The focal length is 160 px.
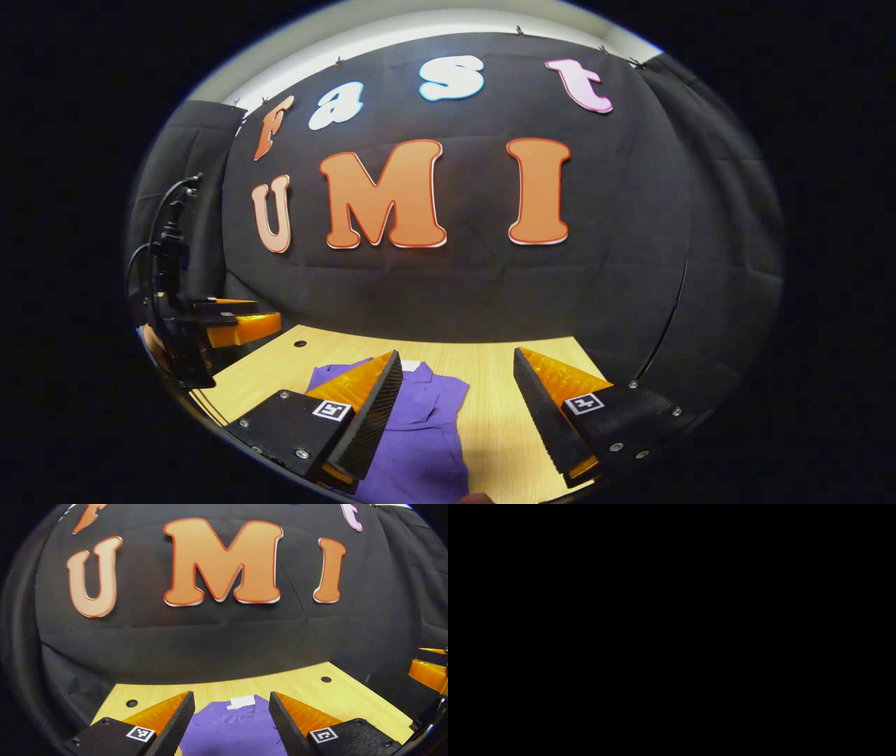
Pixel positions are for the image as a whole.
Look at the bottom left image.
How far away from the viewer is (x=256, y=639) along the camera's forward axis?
610 mm

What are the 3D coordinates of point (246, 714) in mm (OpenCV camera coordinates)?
(76, 337, 482)

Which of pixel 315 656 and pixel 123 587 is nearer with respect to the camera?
pixel 123 587

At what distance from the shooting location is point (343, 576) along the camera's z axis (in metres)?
0.505

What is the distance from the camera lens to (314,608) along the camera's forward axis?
1.889 feet

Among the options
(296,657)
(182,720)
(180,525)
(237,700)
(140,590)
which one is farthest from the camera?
(296,657)

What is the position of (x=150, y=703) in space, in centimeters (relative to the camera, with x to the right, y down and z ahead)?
(-31.0, 34.4, 54.1)

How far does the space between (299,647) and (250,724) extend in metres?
0.443

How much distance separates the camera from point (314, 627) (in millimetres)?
624

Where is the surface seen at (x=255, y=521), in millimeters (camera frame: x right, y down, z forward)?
(99, -413, 398)

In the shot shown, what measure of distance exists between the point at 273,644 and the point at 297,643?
122mm

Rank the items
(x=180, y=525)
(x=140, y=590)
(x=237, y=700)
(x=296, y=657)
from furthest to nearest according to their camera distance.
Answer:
(x=296, y=657) → (x=237, y=700) → (x=140, y=590) → (x=180, y=525)

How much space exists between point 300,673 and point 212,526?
809mm

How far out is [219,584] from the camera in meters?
0.485

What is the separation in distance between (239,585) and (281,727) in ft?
1.557

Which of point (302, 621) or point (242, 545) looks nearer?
point (242, 545)

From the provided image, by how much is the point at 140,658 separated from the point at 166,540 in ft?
1.676

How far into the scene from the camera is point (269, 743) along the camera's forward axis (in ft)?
1.097

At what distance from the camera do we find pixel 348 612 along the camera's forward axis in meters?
0.602

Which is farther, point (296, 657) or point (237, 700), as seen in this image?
point (296, 657)

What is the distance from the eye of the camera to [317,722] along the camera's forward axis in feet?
0.258

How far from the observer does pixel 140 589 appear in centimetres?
46.0

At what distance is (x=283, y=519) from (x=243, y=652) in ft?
1.989
